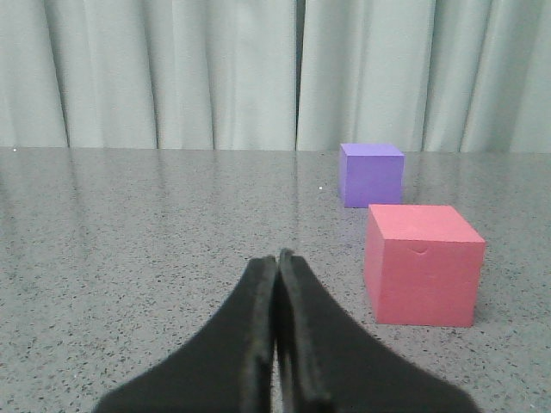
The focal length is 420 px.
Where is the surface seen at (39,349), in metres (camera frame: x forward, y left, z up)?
(0.250, 0.139, -0.095)

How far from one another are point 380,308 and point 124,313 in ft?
0.55

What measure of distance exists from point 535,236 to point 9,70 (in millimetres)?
770

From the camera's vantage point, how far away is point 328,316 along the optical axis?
85 mm

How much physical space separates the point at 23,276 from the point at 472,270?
0.32 meters

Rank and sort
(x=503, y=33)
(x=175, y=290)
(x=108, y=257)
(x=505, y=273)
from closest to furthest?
1. (x=175, y=290)
2. (x=505, y=273)
3. (x=108, y=257)
4. (x=503, y=33)

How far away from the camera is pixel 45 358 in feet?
0.80

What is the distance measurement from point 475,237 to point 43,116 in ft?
2.32

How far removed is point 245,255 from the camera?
360 mm

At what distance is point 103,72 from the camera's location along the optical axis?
2.259 ft

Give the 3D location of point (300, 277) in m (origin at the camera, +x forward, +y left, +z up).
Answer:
(0.104, -0.006, -0.022)

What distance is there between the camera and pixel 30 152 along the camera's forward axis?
71.6 centimetres

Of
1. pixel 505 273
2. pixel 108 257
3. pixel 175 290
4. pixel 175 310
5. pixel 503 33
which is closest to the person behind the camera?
pixel 175 310

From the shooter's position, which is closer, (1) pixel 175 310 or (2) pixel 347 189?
(1) pixel 175 310

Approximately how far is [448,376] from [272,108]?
21.49 inches

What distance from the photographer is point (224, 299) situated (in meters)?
0.30

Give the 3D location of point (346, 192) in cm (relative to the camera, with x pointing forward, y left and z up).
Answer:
(46.3, -7.7, -0.5)

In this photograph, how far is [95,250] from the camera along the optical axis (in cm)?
37.1

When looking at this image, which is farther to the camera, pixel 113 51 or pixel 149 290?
pixel 113 51

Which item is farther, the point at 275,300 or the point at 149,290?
the point at 149,290

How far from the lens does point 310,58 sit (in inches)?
26.62

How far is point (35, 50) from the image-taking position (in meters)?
0.68

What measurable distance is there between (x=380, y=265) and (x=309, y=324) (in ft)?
0.64
